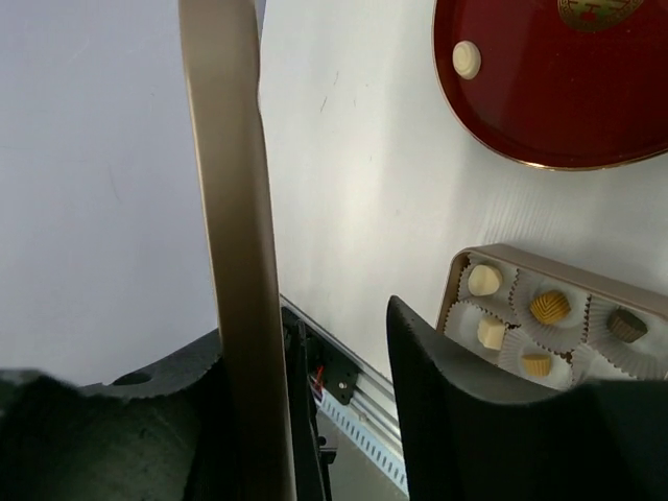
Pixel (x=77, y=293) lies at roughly 69 cm from the camera.
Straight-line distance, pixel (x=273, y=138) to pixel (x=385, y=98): 25 cm.
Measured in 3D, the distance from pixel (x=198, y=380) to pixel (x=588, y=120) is 39 cm.
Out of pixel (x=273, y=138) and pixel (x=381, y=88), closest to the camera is pixel (x=381, y=88).
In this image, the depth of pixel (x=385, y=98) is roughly 51 cm.
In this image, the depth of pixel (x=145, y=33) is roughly 61 cm.
